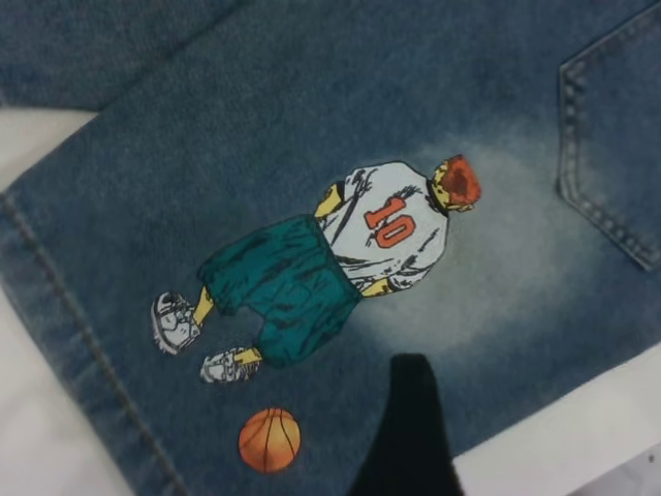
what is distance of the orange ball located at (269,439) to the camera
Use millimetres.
264 mm
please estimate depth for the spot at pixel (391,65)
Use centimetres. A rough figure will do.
27 cm
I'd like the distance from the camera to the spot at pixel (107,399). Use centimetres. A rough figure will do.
26 cm
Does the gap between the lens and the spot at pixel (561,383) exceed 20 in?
no
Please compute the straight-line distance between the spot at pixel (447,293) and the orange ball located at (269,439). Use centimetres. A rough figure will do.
10 cm
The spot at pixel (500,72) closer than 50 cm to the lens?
yes
